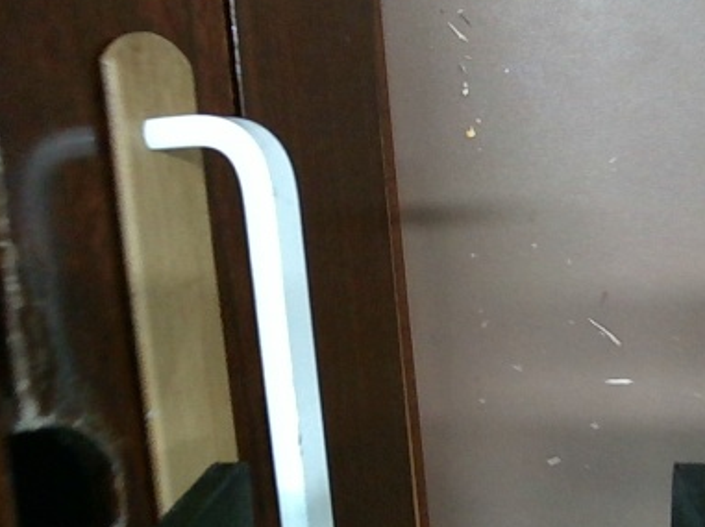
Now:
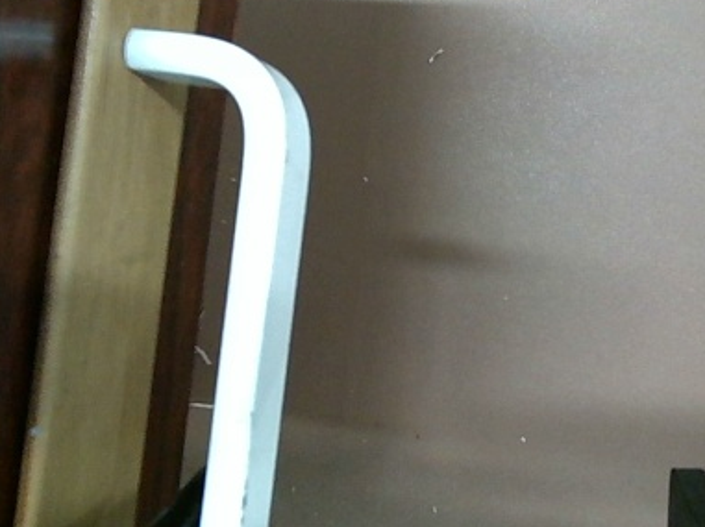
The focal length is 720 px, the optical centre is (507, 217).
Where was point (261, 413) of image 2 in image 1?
moved
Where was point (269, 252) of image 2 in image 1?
moved
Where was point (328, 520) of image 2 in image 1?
out of view
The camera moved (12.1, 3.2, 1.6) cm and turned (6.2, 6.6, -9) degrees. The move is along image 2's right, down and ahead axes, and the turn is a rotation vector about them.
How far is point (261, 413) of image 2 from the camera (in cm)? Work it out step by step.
Same point in image 1: it moved, so can't triangulate
Estimated depth ~ 11.6 cm
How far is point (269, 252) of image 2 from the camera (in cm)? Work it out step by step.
Same point in image 1: it moved, so can't triangulate
Estimated depth ~ 11.2 cm
